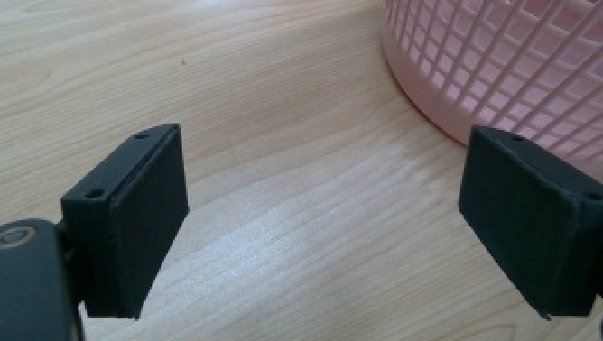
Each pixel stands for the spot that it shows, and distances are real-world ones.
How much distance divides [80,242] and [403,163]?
0.168 meters

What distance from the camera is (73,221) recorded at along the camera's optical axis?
0.072 meters

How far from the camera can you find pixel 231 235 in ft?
0.620

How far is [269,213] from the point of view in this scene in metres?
0.195

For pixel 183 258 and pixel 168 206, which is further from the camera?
pixel 183 258

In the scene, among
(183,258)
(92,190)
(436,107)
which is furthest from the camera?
(436,107)

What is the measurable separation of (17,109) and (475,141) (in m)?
0.236

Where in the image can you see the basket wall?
[549,38]

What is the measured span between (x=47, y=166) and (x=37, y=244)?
0.161 m

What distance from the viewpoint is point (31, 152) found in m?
0.204

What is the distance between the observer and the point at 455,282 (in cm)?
18.3

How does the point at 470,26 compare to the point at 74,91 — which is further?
the point at 74,91

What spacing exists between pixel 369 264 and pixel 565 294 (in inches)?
4.39

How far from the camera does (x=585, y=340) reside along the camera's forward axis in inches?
6.89

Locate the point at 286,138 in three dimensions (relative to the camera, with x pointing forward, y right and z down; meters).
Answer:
(0.215, -0.008, -0.018)

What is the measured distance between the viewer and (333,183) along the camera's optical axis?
0.668 feet

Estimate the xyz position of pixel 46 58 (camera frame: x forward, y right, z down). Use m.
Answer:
(0.233, -0.155, -0.068)

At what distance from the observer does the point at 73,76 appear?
22.8 centimetres
